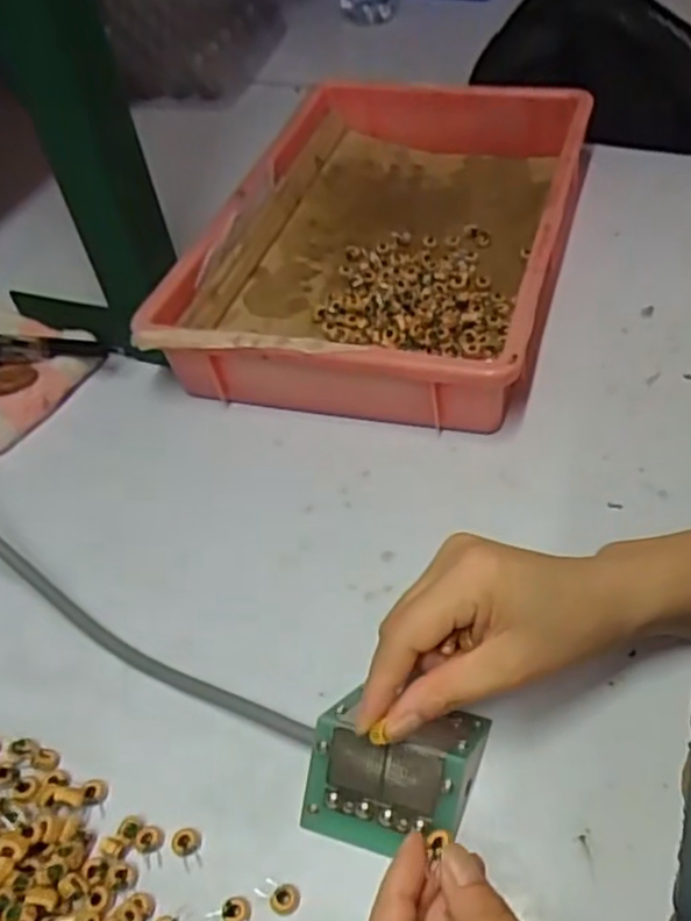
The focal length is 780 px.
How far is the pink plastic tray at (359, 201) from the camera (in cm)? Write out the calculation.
Opposite edges: (134, 315), (547, 315)
True size ~ 30.9 cm
Apparent size = 547 - 134 = 413 px
Depth = focal length * true size / apparent size = 780 * 30.9 / 413 = 58.4 cm
